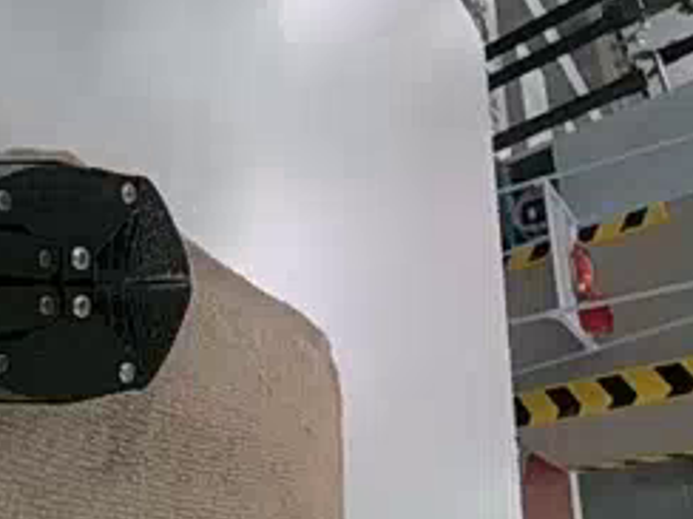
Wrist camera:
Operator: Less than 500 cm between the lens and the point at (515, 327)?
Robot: yes
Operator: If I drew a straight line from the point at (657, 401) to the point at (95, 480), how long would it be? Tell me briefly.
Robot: About 207.0 cm apart.
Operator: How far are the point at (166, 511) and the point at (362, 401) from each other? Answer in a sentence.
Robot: My estimate is 14.3 cm.
